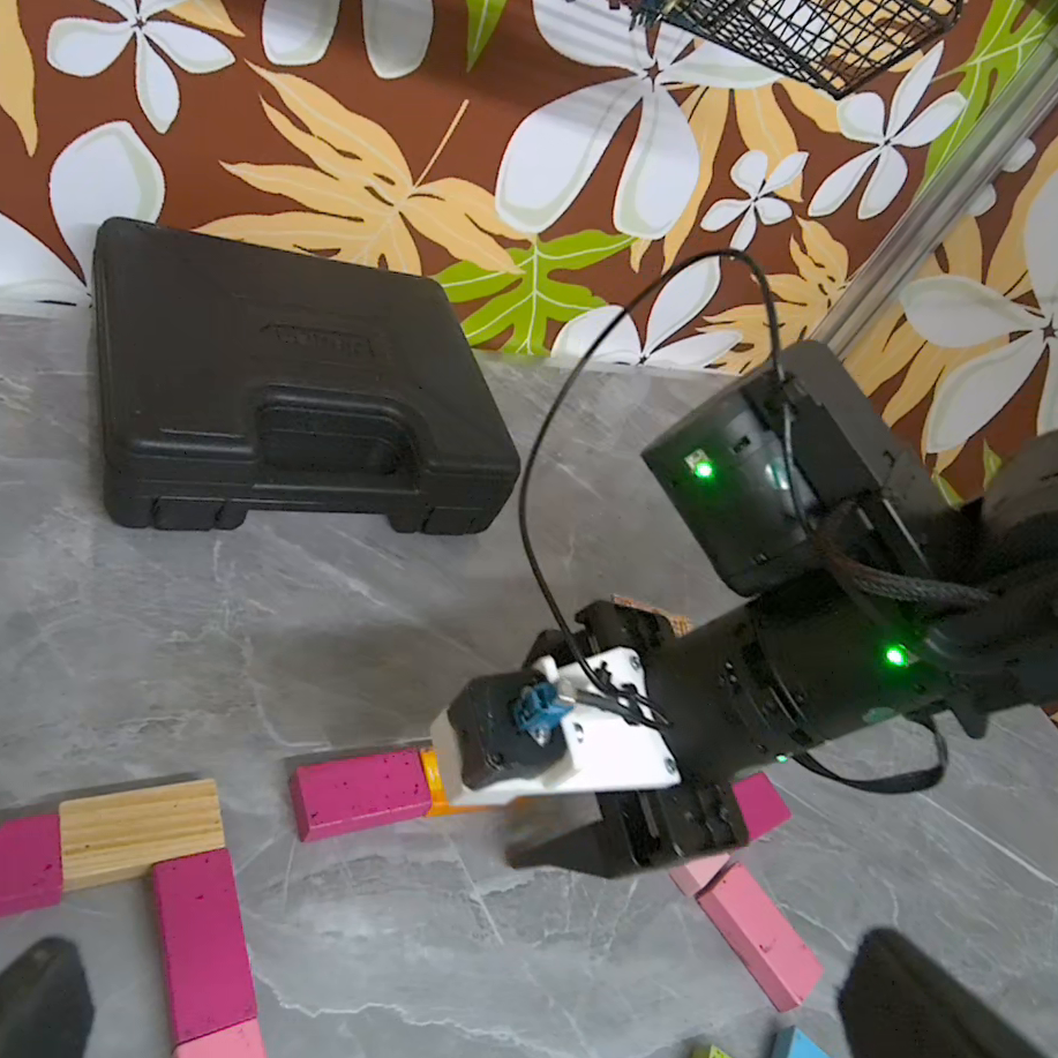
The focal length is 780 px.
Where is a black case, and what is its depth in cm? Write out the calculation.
Pixel: (294, 385)
Opposite edges: (95, 372), (483, 379)
Span in pixels = sqrt((483 - 95)^2 + (379 - 372)^2) = 388 px
Physical span ≈ 22.7 cm
Depth = focal length * physical span / span in pixels = 780 * 22.7 / 388 = 45.6 cm
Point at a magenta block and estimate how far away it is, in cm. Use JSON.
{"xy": [355, 794], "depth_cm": 34.9}
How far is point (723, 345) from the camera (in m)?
0.822
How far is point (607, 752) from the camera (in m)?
0.291
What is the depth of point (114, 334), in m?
0.402
